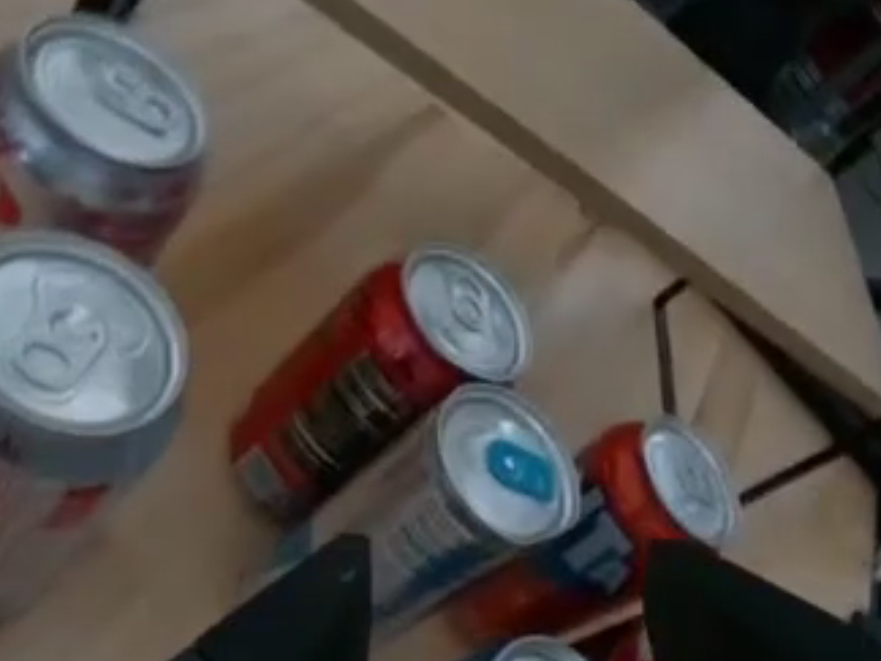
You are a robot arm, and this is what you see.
How far away from the viewer does the red can at 422,333 sit, in inches? Use a full sentence.
=> The estimated depth of the red can at 422,333 from the camera is 10.9 inches.
Is the gripper pointing at the red can at 422,333 tightly enough, meaning within 2 inches?
=> yes
